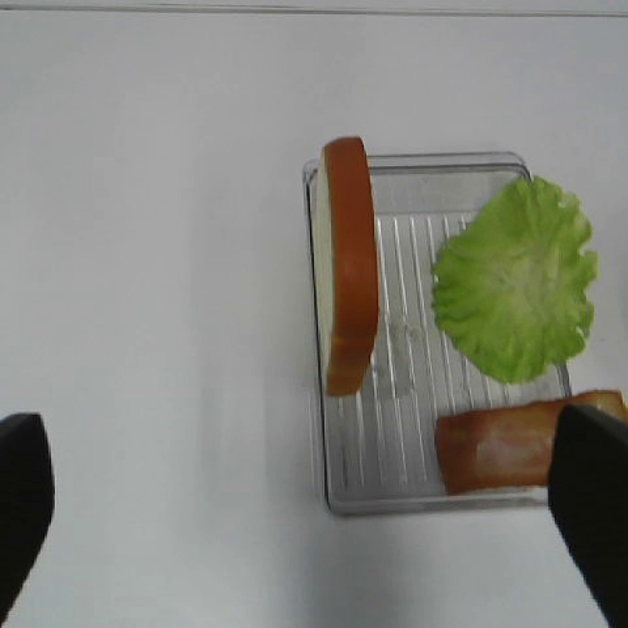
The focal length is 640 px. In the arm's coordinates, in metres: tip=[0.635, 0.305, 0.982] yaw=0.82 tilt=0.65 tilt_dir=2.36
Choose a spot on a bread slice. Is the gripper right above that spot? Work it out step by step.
Bread slice: pixel (343, 221)
Where the gripper would land: (279, 470)
Gap right in the picture ≈ 0.023 m
Gap up in the picture ≈ 0.101 m
Picture right, in the arm's axes = (cos(yaw), sin(yaw)) = (cos(0.82), sin(0.82)) = (0.682, 0.731)
Picture up, in the arm's axes = (-sin(yaw), cos(yaw)) = (-0.731, 0.682)
Move = gap right × picture right + gap up × picture up = 0.023 × (0.682, 0.731) + 0.101 × (-0.731, 0.682) = (-0.058, 0.086) m
New position = tip + move = (0.635, 0.305) + (-0.058, 0.086) = (0.577, 0.391) m
Distance to move = √((-0.058)² + 0.086²) = 0.104 m
Lined up (within 0.02 m)? 0.104 ≥ 0.02, so no
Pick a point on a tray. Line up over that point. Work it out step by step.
Tray: pixel (374, 432)
Where the gripper would land: (279, 470)
Gap right in the picture ≈ 0.055 m
Gap up in the picture ≈ 0.022 m
Picture right, in the arm's axes = (cos(yaw), sin(yaw)) = (cos(0.82), sin(0.82)) = (0.682, 0.731)
Picture up, in the arm's axes = (-sin(yaw), cos(yaw)) = (-0.731, 0.682)
Move = gap right × picture right + gap up × picture up = 0.055 × (0.682, 0.731) + 0.022 × (-0.731, 0.682) = (0.021, 0.055) m
New position = tip + move = (0.635, 0.305) + (0.021, 0.055) = (0.656, 0.360) m
Distance to move = √(0.021² + 0.055²) = 0.059 m
Lined up before moving (within 0.02 m)? 0.059 ≥ 0.02, so no
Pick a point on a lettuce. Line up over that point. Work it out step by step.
Lettuce: pixel (514, 310)
Where the gripper would land: (279, 470)
Gap right in the picture ≈ 0.134 m
Gap up in the picture ≈ 0.091 m
Picture right, in the arm's axes = (cos(yaw), sin(yaw)) = (cos(0.82), sin(0.82)) = (0.682, 0.731)
Picture up, in the arm's axes = (-sin(yaw), cos(yaw)) = (-0.731, 0.682)
Move = gap right × picture right + gap up × picture up = 0.134 × (0.682, 0.731) + 0.091 × (-0.731, 0.682) = (0.025, 0.160) m
New position = tip + move = (0.635, 0.305) + (0.025, 0.160) = (0.660, 0.465) m
Distance to move = √(0.025² + 0.160²) = 0.162 m
Lined up before moving (within 0.02 m)? 0.162 ≥ 0.02, so no
